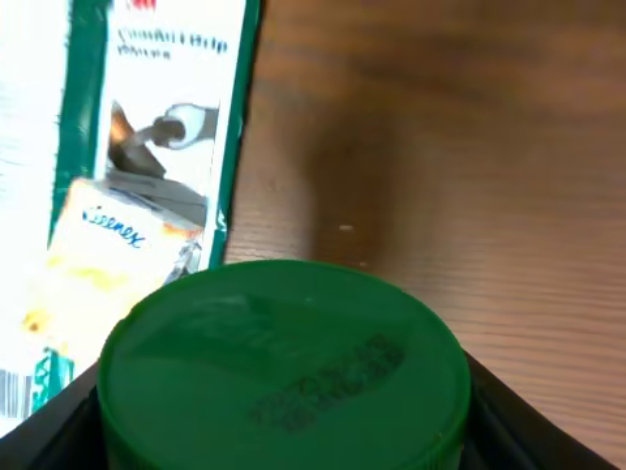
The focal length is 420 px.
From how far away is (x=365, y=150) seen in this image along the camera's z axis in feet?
0.615

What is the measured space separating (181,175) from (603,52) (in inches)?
6.93

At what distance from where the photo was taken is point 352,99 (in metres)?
0.185

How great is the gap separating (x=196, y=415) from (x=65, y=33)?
0.196 metres

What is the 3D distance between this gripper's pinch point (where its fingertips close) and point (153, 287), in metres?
0.091

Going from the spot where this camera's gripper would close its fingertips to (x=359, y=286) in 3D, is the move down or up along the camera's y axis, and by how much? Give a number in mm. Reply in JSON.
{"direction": "up", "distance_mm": 24}

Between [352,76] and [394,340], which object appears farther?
[352,76]

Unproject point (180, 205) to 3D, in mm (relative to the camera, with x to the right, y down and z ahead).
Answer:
(-60, -13, 186)

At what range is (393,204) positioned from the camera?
0.620ft

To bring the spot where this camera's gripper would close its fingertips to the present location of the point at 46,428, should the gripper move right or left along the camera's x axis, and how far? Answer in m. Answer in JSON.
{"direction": "left", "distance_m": 0.029}

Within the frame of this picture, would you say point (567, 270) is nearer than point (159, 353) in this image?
No

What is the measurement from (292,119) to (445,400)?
145mm

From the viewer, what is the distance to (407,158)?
18.6 cm

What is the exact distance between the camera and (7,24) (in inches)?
7.45

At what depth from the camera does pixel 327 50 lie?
0.184 metres

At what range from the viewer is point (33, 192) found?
192 millimetres

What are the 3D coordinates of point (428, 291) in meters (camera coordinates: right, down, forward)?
(0.050, 0.025, 0.192)

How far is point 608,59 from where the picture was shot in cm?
17.4

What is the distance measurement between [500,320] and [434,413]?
0.136 meters

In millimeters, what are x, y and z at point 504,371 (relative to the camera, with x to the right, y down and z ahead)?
(82, 59, 192)

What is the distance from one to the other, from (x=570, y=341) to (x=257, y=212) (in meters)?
0.145

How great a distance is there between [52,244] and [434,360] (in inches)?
6.24

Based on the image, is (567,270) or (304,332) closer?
(304,332)

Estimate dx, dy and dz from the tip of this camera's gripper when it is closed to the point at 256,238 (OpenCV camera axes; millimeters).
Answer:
(-18, -33, 103)

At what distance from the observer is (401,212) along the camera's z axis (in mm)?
189
